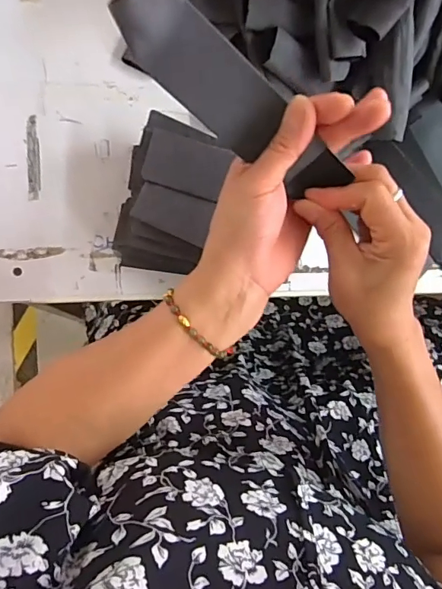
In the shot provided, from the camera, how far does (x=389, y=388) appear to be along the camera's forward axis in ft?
1.186

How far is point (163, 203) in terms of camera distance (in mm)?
428

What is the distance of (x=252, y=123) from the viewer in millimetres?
304

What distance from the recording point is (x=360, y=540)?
285 millimetres

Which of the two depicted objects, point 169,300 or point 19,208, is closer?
point 169,300

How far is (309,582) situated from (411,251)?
0.675 ft

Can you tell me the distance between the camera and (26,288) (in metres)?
0.452

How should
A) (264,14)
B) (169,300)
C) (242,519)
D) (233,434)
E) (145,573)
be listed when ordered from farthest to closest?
(264,14) > (233,434) > (169,300) > (242,519) > (145,573)

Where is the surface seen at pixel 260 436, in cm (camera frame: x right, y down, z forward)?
(3.6, 12.7, 41.0)

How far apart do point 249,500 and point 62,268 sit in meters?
0.284

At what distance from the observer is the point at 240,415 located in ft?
1.405

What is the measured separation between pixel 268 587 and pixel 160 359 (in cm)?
15.6

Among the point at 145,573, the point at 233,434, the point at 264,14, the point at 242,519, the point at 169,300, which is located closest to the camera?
the point at 145,573

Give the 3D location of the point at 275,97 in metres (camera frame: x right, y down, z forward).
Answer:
(0.034, -0.120, 0.298)

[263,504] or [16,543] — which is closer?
[16,543]

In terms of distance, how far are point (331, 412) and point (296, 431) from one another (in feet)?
0.497

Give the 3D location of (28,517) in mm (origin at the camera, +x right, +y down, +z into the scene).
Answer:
(-101, 118, 240)

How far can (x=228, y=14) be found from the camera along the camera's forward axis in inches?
18.17

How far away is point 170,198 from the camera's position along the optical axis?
0.428m

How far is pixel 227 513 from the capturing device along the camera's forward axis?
270mm

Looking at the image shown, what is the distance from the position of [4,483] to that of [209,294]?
0.541 ft

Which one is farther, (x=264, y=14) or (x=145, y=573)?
(x=264, y=14)

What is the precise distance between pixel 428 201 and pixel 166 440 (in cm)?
37.6
